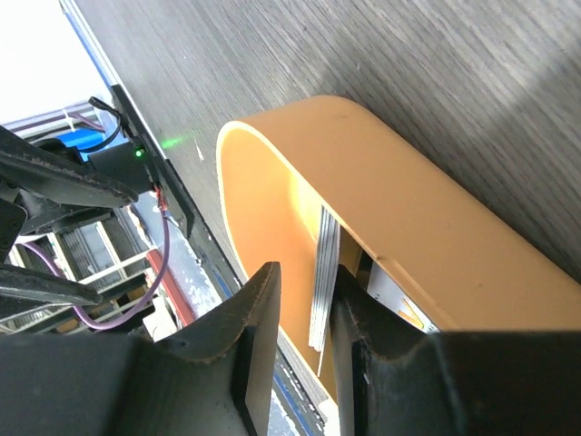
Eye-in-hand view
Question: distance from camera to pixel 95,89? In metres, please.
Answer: 0.673 metres

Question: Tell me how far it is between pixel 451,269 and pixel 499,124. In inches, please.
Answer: 1.6 inches

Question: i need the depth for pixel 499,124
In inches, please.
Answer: 3.8 inches

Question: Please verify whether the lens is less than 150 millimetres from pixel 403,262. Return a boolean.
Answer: true

